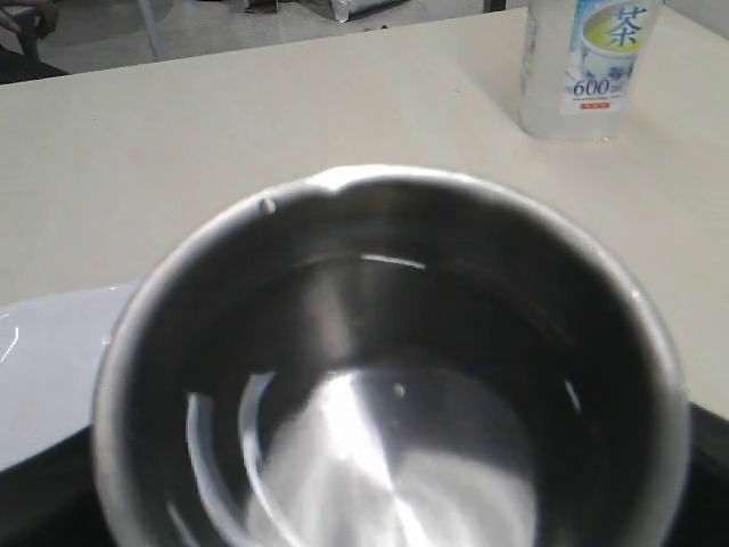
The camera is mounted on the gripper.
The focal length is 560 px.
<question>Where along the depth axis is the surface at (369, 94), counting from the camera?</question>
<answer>Roughly 41.8 centimeters from the viewpoint.</answer>
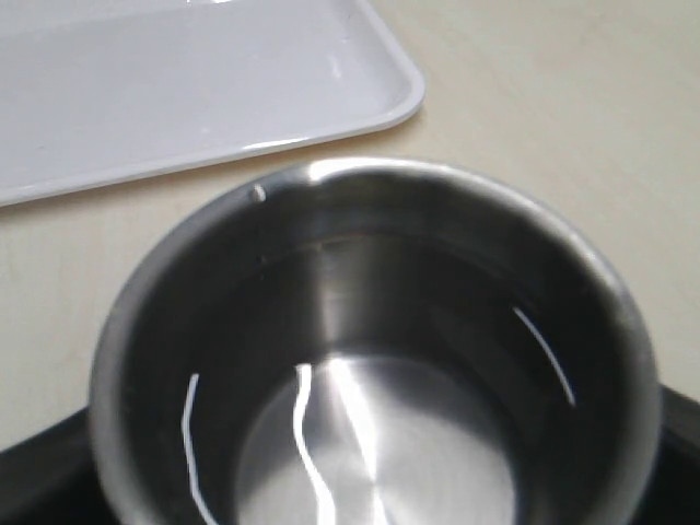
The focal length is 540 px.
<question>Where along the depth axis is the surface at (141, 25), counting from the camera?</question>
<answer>Roughly 30.2 centimeters from the viewpoint.</answer>
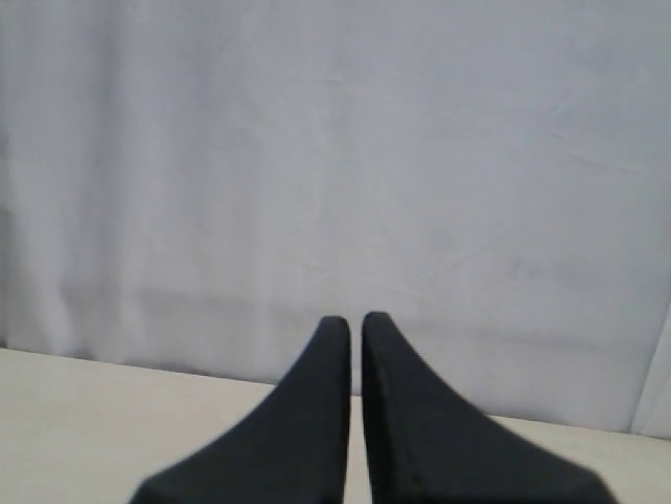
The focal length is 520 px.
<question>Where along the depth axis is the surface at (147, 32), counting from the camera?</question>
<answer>Roughly 71.9 centimeters from the viewpoint.</answer>
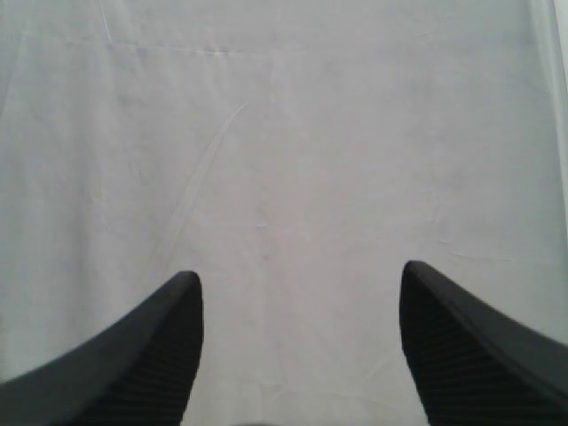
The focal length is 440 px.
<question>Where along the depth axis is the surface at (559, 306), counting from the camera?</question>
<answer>Roughly 65.5 centimeters from the viewpoint.</answer>
